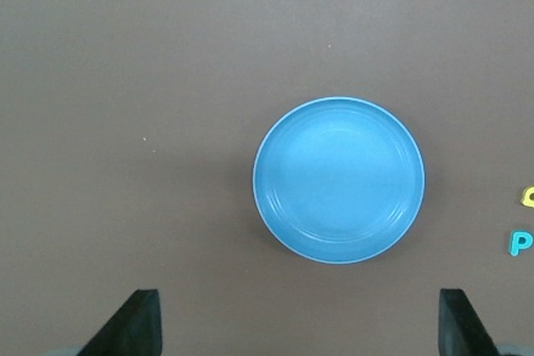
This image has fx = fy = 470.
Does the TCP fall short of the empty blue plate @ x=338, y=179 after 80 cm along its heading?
No
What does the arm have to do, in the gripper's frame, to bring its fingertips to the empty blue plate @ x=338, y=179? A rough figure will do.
2 cm right; 4 cm down; 40 cm forward
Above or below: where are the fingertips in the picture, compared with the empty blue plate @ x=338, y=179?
Below
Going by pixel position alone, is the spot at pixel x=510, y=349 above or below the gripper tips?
Below
